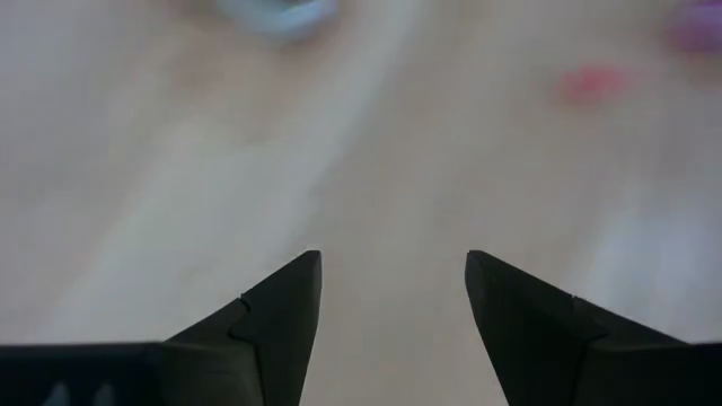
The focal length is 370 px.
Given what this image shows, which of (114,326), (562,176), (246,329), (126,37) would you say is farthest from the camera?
(562,176)

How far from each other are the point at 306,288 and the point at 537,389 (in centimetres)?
5.2

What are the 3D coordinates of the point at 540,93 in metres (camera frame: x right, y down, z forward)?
(0.141, -0.091, 0.289)

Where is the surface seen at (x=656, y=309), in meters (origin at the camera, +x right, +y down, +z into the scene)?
(0.221, 0.078, 0.273)

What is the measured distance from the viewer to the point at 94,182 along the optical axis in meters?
0.217

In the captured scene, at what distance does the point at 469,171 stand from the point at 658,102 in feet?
0.631

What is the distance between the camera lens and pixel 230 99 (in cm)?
24.1

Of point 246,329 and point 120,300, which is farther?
point 120,300

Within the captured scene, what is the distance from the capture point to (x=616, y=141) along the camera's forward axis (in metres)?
0.294

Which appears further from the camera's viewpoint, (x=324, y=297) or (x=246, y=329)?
(x=324, y=297)

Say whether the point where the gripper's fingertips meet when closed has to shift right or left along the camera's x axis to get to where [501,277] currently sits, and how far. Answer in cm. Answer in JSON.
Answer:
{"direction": "right", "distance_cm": 2.2}

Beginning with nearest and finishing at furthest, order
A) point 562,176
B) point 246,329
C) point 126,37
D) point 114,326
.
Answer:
point 246,329
point 114,326
point 126,37
point 562,176

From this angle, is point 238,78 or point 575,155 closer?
point 238,78

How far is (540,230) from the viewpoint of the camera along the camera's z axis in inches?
10.50

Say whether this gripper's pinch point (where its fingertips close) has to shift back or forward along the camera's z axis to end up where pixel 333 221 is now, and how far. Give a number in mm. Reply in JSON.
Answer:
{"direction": "forward", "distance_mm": 130}

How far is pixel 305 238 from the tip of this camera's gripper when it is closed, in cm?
13.4

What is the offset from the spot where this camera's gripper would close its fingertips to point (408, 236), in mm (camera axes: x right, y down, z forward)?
(20, 1, 138)

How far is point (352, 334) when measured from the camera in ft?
0.753

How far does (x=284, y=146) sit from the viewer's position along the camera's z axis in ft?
0.796

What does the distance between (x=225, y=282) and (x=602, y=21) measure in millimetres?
370

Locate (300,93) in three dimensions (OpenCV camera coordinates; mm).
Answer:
(-44, -78, 251)

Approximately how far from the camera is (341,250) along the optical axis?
23.7 centimetres

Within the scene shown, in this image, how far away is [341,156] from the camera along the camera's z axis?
24.9 centimetres

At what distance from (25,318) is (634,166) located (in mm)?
427

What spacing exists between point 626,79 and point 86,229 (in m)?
0.417

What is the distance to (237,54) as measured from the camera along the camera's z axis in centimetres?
24.8

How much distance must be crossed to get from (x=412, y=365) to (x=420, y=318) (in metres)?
0.030
